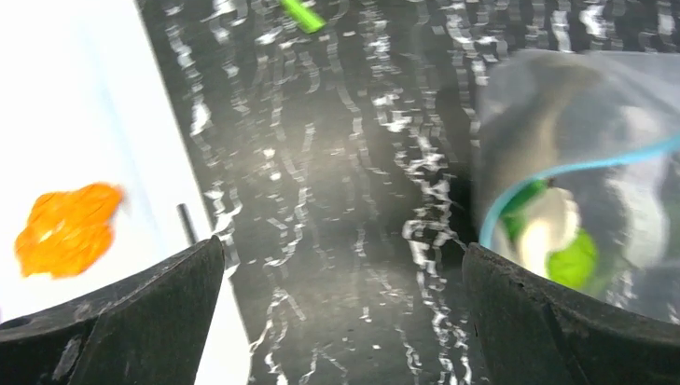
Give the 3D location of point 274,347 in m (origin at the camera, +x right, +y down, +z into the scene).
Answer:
(-0.060, 0.144, 0.372)

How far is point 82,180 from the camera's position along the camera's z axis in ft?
1.089

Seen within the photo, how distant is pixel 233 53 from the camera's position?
374 mm

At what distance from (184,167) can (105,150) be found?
162mm

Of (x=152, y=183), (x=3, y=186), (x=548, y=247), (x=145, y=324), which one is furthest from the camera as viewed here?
(x=3, y=186)

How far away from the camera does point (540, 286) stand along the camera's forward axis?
97mm

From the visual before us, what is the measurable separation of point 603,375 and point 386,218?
0.343 meters

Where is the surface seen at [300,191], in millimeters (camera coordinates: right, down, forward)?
(-37, -1, 385)

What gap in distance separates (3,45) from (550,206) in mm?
430

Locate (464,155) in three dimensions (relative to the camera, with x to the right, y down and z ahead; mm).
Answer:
(134, -40, 434)

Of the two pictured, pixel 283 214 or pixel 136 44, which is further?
pixel 283 214

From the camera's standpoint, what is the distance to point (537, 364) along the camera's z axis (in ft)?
0.288

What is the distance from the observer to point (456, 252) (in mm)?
428

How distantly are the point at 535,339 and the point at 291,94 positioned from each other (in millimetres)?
336

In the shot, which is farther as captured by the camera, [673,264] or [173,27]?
[673,264]

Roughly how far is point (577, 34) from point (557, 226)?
34.2cm

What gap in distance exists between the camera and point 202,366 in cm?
22.0

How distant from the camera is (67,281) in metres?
0.326

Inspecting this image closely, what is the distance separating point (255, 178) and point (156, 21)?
0.531 ft

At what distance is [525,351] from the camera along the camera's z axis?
0.307 feet

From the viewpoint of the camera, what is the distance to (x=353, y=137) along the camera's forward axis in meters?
0.402

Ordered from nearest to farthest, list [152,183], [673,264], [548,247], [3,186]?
[152,183]
[548,247]
[3,186]
[673,264]

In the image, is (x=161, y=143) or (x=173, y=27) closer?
(x=161, y=143)
